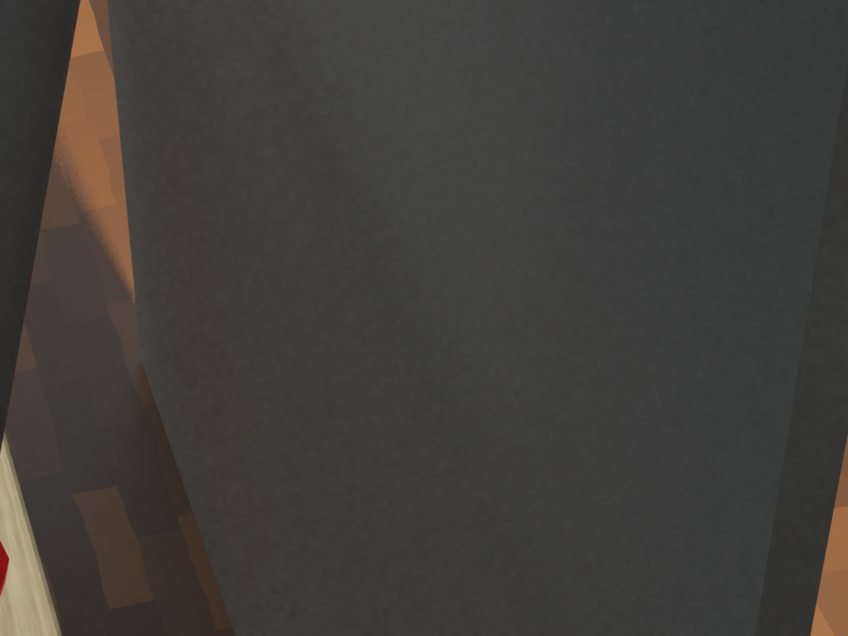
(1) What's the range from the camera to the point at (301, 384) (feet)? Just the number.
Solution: 4.9
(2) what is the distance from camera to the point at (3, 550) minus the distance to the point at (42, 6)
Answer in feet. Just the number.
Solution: 0.8
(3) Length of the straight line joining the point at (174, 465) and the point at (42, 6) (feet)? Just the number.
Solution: 4.9
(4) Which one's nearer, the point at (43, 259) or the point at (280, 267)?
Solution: point at (280, 267)
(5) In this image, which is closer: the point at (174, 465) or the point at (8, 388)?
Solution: point at (8, 388)
